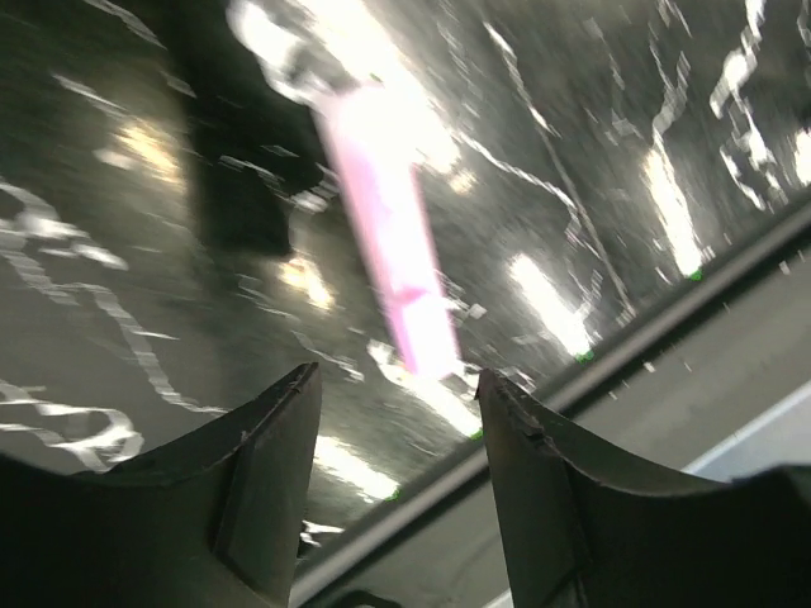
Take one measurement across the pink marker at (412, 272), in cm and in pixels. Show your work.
True size: about 11.1 cm
Edges: (351, 92), (447, 374)
Size in the image = sqrt((447 - 351)^2 + (374 - 92)^2) = 298 px
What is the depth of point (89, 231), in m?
0.152
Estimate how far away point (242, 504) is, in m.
0.078
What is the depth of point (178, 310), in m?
0.174
